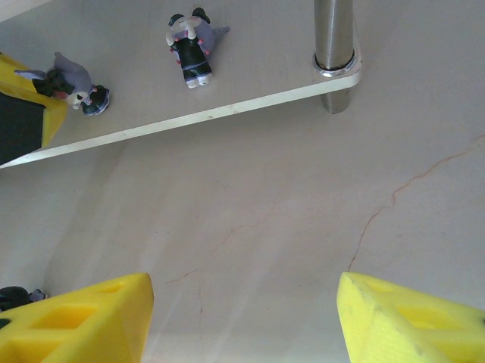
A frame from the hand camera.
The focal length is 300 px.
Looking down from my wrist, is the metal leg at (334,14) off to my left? No
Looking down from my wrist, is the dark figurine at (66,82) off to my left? Yes
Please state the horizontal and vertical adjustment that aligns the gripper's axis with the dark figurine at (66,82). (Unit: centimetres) Move 14.2 centimetres left and 3.7 centimetres up.
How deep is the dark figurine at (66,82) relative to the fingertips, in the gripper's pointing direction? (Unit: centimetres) About 17.4 centimetres along the axis.
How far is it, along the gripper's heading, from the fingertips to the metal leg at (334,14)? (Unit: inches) Around 5.0 inches forward.
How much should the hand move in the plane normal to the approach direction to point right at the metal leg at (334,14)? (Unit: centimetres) It's 5.1 centimetres right and 8.2 centimetres up in the gripper's frame.
